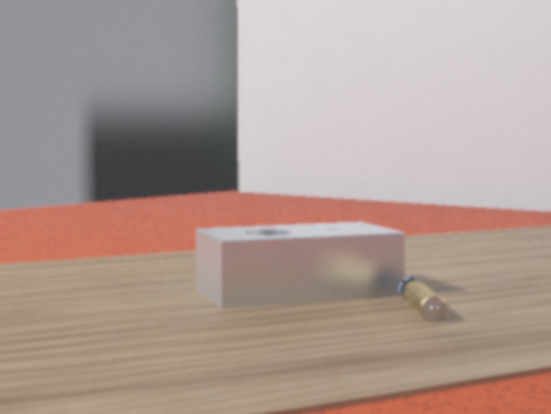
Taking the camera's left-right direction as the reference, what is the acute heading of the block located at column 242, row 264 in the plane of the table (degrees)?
20°
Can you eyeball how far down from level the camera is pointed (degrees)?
5°
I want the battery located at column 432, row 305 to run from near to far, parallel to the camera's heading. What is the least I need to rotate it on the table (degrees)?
2°
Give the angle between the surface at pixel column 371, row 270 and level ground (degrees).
90°
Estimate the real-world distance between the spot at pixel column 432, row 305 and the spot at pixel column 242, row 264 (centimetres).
8 cm
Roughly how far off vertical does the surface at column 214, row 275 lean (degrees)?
0°
